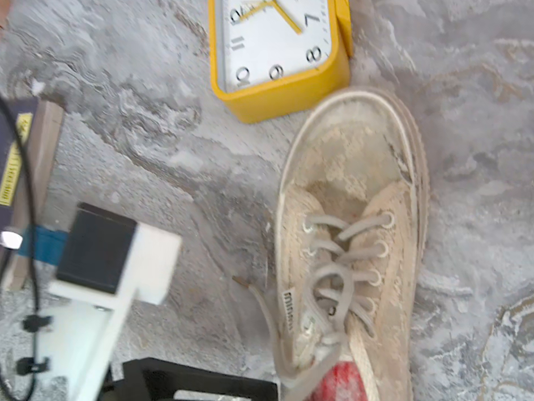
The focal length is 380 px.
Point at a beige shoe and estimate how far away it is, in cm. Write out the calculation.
Location: (325, 233)
Endpoints: (280, 314), (410, 320)
Span in the image = √((410 - 280)² + (320 - 314)²) = 130 px
True span ≈ 7.1 cm
Depth = focal length × true span / span in the image = 380 × 7.1 / 130 = 20.8 cm
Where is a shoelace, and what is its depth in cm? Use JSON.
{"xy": [328, 302], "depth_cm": 20.6}
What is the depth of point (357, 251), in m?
0.203
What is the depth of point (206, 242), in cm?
31.7
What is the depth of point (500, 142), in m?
0.244
